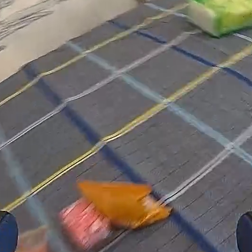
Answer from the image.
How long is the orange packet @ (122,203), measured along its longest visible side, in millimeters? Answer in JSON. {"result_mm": 76}
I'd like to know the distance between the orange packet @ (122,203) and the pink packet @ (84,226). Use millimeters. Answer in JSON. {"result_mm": 42}
